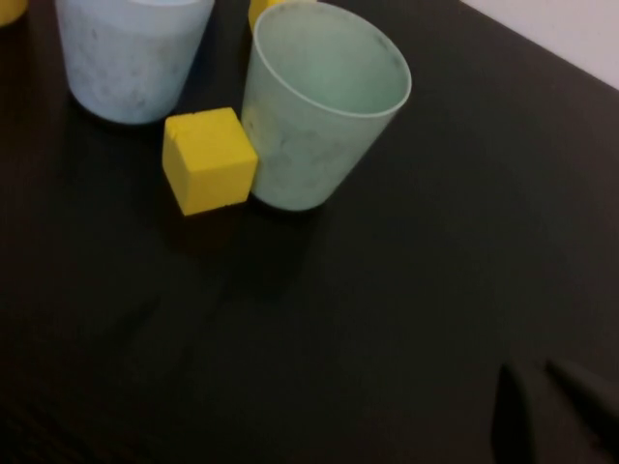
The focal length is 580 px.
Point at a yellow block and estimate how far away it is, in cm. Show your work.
Position in the image: (208, 160)
Edges: (198, 112), (220, 207)
Apparent size = √((220 - 198)² + (207 - 112)²) = 98 px
Real size ≈ 5.1 cm
Depth = focal length × real size / apparent size = 580 × 5.1 / 98 = 30.2 cm
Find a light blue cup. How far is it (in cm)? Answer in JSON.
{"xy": [131, 48], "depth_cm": 28.8}
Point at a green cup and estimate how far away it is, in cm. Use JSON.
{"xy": [319, 106], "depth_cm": 26.0}
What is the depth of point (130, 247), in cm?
28.8
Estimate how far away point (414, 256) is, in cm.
34.9
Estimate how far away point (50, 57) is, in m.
0.344
